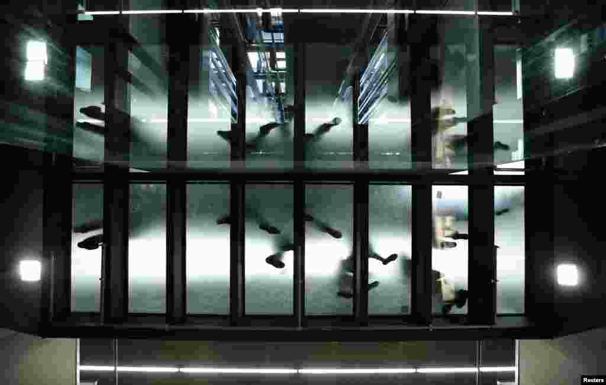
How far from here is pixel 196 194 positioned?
3350 mm

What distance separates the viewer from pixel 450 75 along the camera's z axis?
210 centimetres

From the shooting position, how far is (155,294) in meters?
3.37

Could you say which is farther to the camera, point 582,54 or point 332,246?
point 332,246

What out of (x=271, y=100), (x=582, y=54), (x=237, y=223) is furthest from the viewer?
(x=237, y=223)

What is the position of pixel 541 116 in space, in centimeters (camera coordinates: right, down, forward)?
(147, -47, 188)

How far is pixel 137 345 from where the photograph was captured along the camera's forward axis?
11.2 feet

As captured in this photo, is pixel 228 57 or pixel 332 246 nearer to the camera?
pixel 228 57

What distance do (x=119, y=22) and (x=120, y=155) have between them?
3.27 ft

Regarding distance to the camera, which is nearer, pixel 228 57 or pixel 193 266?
pixel 228 57

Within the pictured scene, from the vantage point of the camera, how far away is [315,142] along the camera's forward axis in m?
2.94

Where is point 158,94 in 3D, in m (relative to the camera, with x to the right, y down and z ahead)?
(-1.12, -0.77, 2.37)

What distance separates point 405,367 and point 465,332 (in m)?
0.76

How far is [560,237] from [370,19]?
10.0ft

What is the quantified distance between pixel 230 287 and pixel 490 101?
2.84 m

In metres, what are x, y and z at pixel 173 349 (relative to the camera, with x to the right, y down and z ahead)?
(-1.44, 1.73, 3.36)

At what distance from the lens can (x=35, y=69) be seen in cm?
173

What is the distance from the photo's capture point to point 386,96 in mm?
2482

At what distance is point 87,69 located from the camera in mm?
1978

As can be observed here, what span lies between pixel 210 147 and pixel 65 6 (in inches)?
52.3

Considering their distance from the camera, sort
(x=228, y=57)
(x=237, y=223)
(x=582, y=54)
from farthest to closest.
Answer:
(x=237, y=223), (x=228, y=57), (x=582, y=54)

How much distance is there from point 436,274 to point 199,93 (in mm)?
2956

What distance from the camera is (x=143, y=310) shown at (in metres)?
3.39
